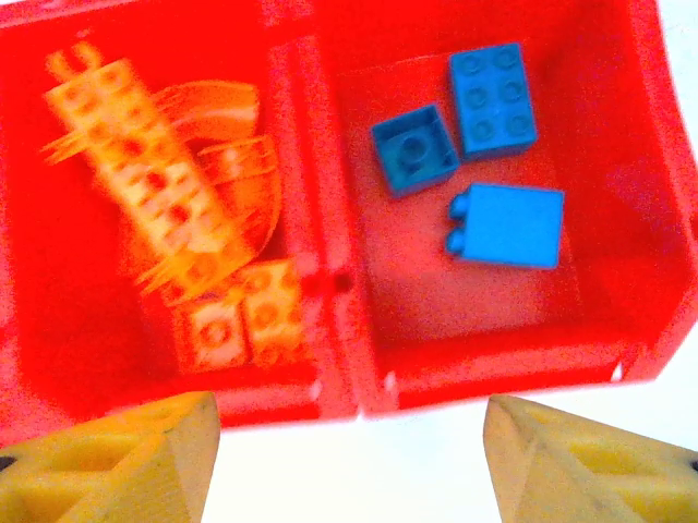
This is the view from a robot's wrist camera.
- In the camera's view, shifting the gripper which way, right or left, would narrow the sideways gap to the blue lego seen at column 488, row 76?
1: right 2: left
- 1
- Quick one, camera's view: which side of the blue lego seen at column 488, row 76 is closer to the gripper, left or right?
1: left 2: right
- 1
